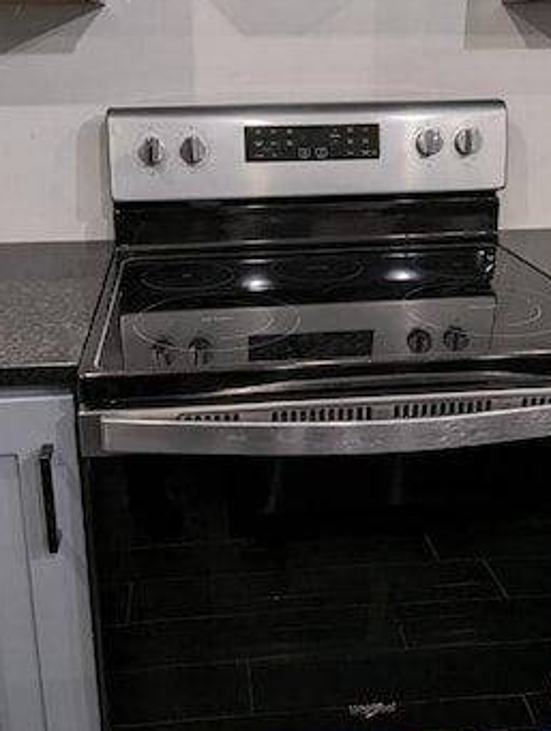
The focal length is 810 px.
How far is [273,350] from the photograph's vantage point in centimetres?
111

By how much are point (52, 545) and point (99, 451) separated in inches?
8.1

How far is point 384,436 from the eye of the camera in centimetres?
105

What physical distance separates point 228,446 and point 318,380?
0.14 metres

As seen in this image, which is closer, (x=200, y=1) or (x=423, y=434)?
(x=423, y=434)

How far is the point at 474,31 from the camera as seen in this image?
1570 millimetres

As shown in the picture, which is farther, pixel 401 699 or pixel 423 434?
pixel 401 699

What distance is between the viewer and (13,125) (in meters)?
1.54

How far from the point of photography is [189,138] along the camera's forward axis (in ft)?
4.79

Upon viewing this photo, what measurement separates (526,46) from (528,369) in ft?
2.78

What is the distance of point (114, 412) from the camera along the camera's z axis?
1038mm

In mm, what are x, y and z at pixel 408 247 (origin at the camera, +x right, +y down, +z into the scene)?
(262, -241, 1581)

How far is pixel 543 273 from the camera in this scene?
4.72 ft

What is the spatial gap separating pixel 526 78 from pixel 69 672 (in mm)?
1378

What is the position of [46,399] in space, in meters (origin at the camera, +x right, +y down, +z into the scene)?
(-0.31, 0.04, 1.10)

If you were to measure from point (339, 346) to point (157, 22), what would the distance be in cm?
80

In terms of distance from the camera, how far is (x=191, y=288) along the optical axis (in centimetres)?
138

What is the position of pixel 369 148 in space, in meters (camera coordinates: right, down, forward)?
(0.18, -0.42, 1.51)

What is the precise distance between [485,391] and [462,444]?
0.08 metres

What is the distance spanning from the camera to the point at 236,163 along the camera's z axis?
1481 mm
